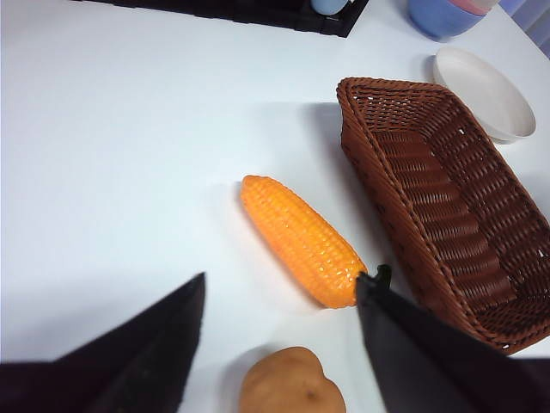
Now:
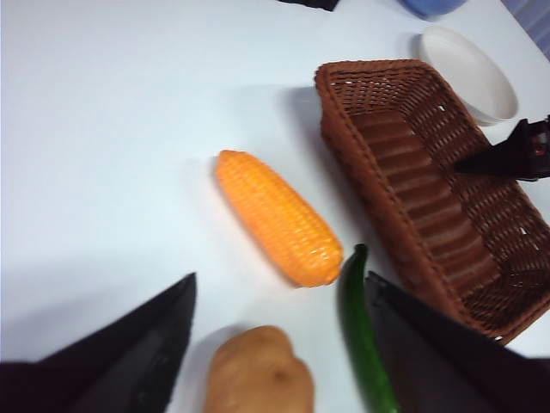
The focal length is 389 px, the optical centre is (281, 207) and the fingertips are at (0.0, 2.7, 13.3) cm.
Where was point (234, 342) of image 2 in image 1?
[264, 363]
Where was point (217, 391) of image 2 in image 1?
[251, 411]
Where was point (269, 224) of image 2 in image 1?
[294, 246]
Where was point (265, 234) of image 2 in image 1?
[290, 256]
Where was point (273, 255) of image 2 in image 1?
[299, 277]
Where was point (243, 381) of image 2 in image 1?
[276, 402]
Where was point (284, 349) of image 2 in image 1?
[313, 370]
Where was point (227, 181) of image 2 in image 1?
[252, 206]
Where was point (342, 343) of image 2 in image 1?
[369, 364]
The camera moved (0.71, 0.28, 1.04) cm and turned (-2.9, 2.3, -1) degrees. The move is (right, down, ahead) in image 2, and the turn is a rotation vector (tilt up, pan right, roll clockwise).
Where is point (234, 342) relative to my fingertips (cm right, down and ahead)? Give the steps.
In image 1: (264, 363)
Lens distortion: small, but the point shifts too little to triangulate reliably
Estimated depth ≈ 23.6 cm
Right of the camera = (x - centre x) * depth / focal length = (234 - 281) * 23.6 / 389 = -2.9 cm
Down from the camera = (y - centre y) * depth / focal length = (342 - 207) * 23.6 / 389 = 8.2 cm
From the fingertips = (right, down, depth) - fingertips = (-2.9, 8.2, 23.6) - (0.0, 2.7, 13.3) = (-2.9, 5.5, 10.3) cm
Is that point where the fingertips would close? no
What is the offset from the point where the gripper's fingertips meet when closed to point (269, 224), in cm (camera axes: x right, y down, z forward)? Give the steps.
In image 1: (294, 246)
Lens distortion: small
With the camera's turn undone = (294, 246) rotated by (2.9, -2.3, 1) degrees = (278, 226)
Disparity in x = 278 - 269 = 9 px, too small to triangulate
Estimated depth ≈ 29.8 cm
Right of the camera = (x - centre x) * depth / focal length = (269 - 281) * 29.8 / 389 = -0.9 cm
Down from the camera = (y - centre y) * depth / focal length = (224 - 207) * 29.8 / 389 = 1.3 cm
From the fingertips = (right, down, depth) - fingertips = (-0.9, 1.3, 29.8) - (0.0, 2.7, 13.3) = (-0.9, -1.4, 16.5) cm
Is that point where the fingertips would close? no
